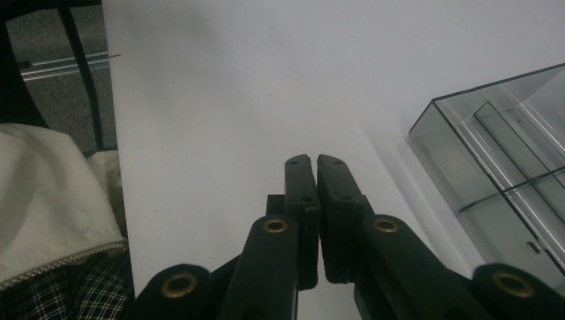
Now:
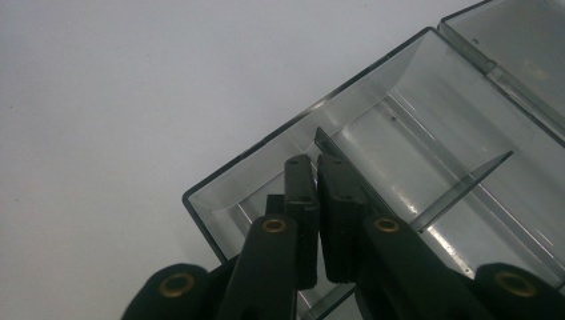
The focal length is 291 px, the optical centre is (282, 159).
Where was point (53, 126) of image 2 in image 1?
[291, 62]
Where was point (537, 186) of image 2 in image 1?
out of view
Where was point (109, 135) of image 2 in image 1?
[328, 77]
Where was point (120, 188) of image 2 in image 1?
[335, 109]
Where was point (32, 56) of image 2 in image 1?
[277, 20]
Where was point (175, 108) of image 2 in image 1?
[371, 75]
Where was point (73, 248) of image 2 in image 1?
[304, 133]
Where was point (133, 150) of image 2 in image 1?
[344, 90]
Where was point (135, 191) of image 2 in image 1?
[345, 113]
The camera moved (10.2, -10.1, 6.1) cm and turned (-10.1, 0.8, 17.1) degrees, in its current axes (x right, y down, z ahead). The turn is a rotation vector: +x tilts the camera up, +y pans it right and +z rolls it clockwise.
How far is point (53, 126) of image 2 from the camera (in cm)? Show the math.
Match in image 1: (291, 62)
Lens distortion: small
Corrected for the turn = (291, 62) rotated by (10.1, -0.8, -17.1) degrees = (248, 4)
Shift in x = 248 - 53 = 195 px
Pixels from centre = 248 - 282 = -34 px
Depth = (focal length × move right - pixels from centre × move ahead) / shift = (291 × 10.2 - (-34) × 6.1) / 195 = (2968.2 - (-207.4)) / 195 = 3175.6 / 195 = 16.3 cm
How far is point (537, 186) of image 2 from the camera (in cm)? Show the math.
Match in image 1: out of view, so can't triangulate
Depth ≈ 13.5 cm
